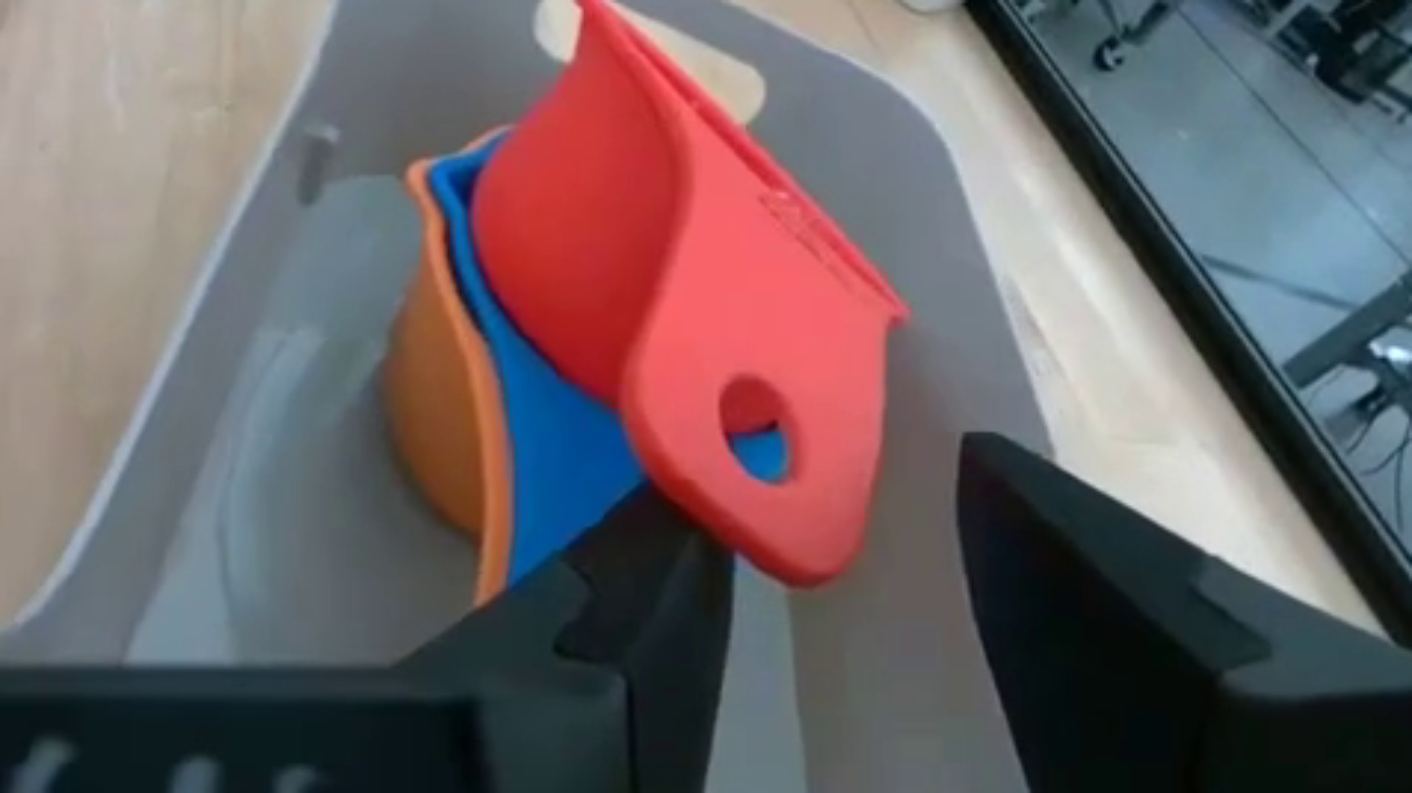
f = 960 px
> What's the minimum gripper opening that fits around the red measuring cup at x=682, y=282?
Around 1.7in.
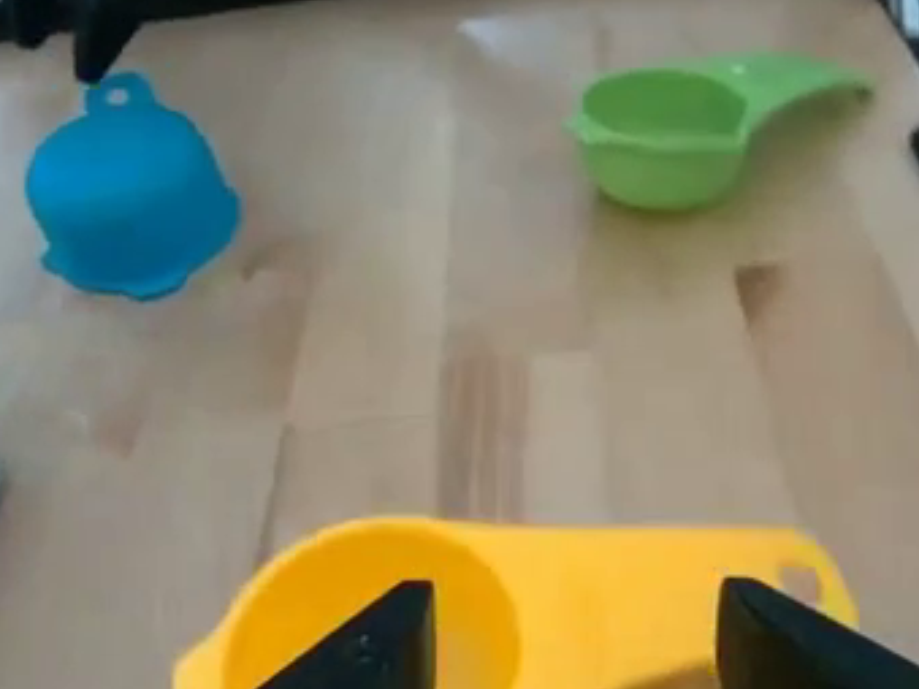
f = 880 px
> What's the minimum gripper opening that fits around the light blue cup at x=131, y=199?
Around 2.9in.
